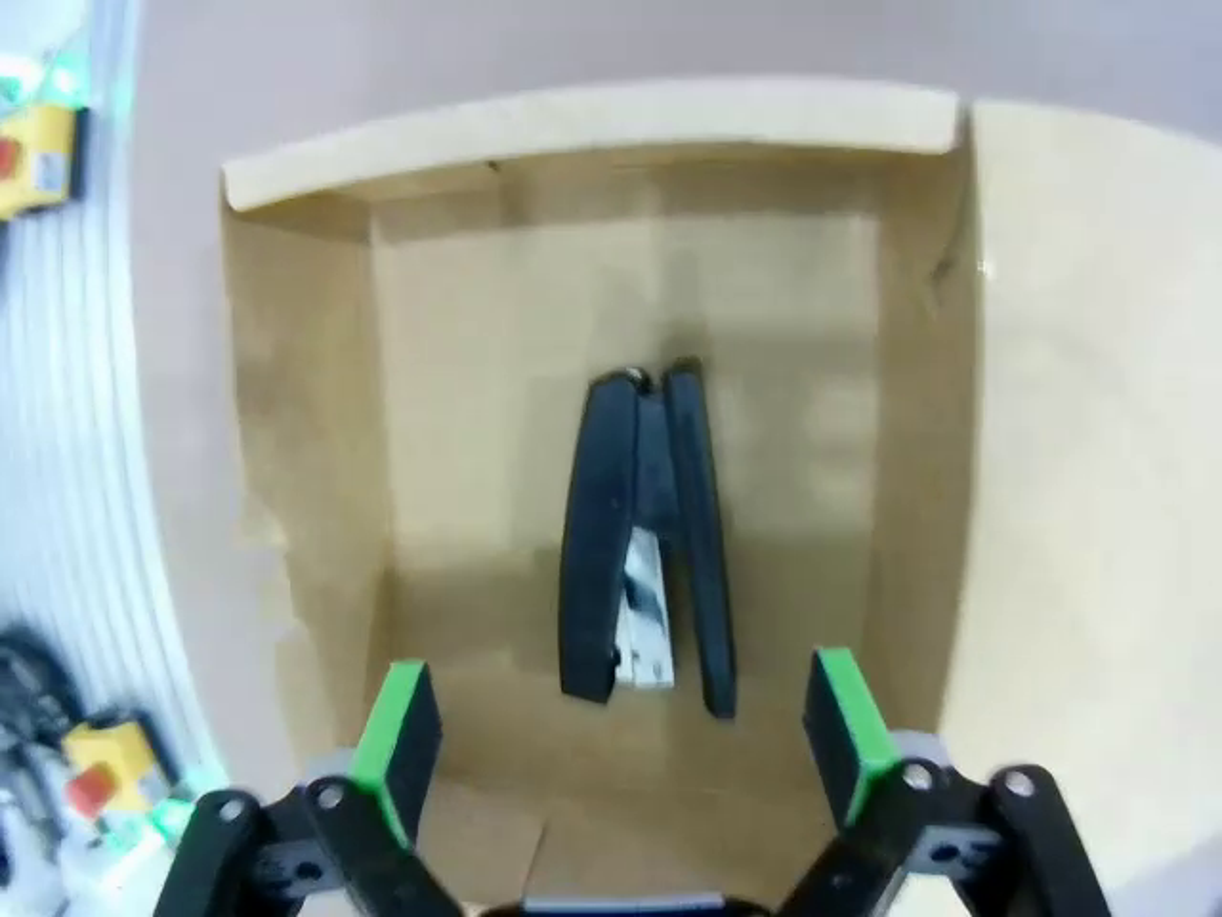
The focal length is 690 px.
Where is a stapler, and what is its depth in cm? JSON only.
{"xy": [642, 488], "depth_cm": 21.7}
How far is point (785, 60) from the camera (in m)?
0.199
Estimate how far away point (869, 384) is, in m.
0.220
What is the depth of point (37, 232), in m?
0.391
